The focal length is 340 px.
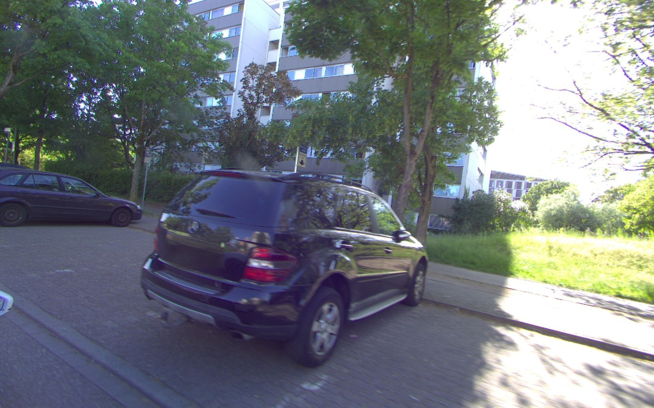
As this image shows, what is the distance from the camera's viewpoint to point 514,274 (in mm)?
10445

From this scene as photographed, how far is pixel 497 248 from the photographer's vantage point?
14174 mm

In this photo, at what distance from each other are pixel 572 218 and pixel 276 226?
53998 millimetres

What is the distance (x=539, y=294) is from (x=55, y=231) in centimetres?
1191

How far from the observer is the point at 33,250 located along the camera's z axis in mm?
6281

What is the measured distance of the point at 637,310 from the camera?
734cm

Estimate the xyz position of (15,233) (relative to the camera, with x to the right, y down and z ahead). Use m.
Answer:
(-7.16, 0.44, 7.68)

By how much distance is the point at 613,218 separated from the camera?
45.3 meters

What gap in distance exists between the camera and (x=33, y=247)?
260 inches

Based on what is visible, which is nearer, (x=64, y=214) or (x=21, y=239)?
(x=21, y=239)

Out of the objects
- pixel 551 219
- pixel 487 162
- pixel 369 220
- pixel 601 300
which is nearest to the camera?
pixel 369 220

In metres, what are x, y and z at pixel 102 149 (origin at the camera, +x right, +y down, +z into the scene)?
(-17.81, -4.85, 26.49)

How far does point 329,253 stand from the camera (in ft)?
10.2

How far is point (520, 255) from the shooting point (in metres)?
12.9

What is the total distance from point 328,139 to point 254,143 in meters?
9.55

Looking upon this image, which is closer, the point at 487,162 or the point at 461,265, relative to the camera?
the point at 461,265

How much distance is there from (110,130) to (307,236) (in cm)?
3186

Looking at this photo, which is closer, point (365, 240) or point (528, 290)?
point (365, 240)

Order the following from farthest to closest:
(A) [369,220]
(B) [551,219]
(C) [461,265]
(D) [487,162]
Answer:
(B) [551,219]
(D) [487,162]
(C) [461,265]
(A) [369,220]

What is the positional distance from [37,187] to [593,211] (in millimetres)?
56561

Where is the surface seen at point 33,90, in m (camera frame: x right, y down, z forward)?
(-17.81, -7.14, 20.32)

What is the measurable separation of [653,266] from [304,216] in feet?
48.2

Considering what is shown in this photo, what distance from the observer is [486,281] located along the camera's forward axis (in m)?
8.68
